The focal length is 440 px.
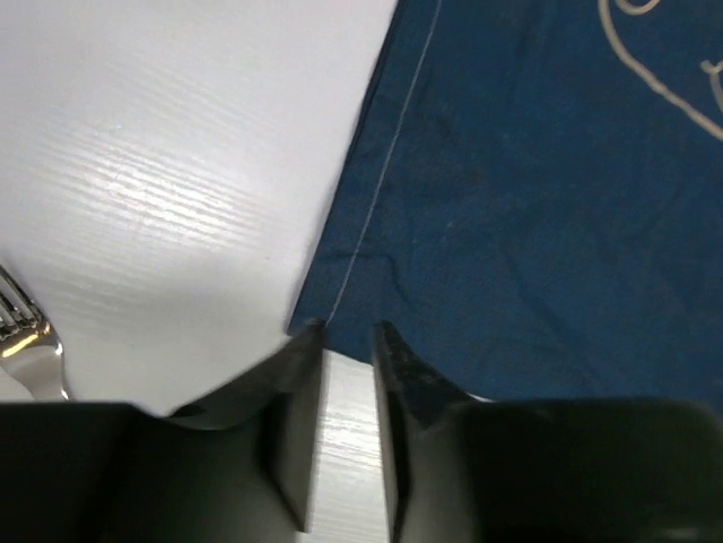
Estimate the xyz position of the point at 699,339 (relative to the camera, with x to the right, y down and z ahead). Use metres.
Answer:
(0.255, 0.047, 0.333)

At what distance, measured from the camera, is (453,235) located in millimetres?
252

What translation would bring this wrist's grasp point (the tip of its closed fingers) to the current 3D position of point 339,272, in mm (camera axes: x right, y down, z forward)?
(-7, -19, 80)

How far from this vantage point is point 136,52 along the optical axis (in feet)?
0.64

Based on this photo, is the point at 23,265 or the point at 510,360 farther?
the point at 510,360

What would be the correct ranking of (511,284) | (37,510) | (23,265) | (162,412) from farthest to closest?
1. (511,284)
2. (162,412)
3. (23,265)
4. (37,510)

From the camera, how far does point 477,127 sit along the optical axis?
25.4 cm

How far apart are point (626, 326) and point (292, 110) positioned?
26.2 centimetres

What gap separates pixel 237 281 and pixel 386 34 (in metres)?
0.15

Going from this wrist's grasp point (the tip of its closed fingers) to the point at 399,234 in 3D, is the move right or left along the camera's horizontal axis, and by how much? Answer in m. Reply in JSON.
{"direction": "right", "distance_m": 0.025}

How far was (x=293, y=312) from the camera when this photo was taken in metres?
0.23

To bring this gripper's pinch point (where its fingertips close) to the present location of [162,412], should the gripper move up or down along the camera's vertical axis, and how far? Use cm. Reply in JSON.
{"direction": "down", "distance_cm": 4.7}

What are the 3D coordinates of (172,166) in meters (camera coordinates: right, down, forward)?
(-0.089, -0.051, 0.202)

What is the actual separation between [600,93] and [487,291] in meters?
0.15

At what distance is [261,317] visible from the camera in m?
0.22

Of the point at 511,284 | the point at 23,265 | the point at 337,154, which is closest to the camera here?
the point at 23,265

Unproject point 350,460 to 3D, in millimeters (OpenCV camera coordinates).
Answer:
(-8, 100, 240)

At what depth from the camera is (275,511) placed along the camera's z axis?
8.1 cm

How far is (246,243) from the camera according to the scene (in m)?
0.22

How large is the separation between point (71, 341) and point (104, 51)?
0.417 ft

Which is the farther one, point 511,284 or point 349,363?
point 511,284

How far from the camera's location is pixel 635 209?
30.3cm

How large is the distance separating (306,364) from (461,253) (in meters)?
0.16

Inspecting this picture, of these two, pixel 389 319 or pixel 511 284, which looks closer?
pixel 389 319

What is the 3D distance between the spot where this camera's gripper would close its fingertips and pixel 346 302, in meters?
0.08

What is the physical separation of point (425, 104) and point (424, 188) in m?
0.05

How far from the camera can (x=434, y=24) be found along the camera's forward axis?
0.798ft
